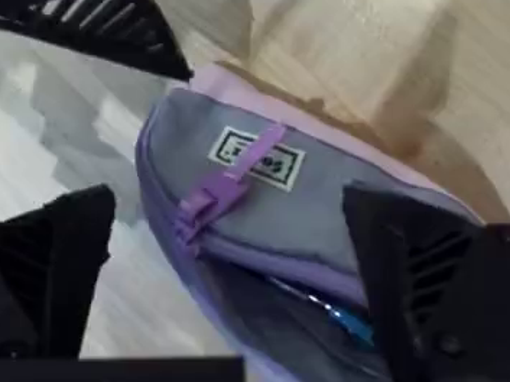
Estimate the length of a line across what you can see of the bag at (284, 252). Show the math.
Physical size ≈ 10.9 cm
Opposite edges: (235, 347), (347, 134)
Size in the image = √((347 − 235)² + (347 − 134)²) = 241 px
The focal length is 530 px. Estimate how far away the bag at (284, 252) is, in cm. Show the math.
Depth = focal length × physical size / size in the image = 530 × 10.9 / 241 = 24.0 cm
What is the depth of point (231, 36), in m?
0.28
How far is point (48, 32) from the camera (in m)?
0.19
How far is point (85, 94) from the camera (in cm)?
32.0
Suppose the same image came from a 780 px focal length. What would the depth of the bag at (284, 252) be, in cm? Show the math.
Depth = focal length × physical size / size in the image = 780 × 10.9 / 241 = 35.3 cm
